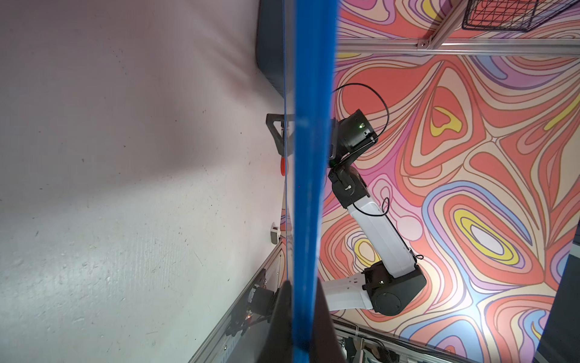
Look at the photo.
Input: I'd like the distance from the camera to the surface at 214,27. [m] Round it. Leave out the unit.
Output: 0.30
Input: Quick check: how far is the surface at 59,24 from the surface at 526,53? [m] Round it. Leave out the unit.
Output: 1.03
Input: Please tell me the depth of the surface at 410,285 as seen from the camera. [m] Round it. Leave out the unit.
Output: 0.42
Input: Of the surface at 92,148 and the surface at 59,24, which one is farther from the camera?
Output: surface at 92,148
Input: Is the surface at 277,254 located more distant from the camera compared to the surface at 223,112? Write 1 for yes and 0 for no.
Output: 1
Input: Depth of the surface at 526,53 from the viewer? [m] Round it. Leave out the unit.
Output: 0.61
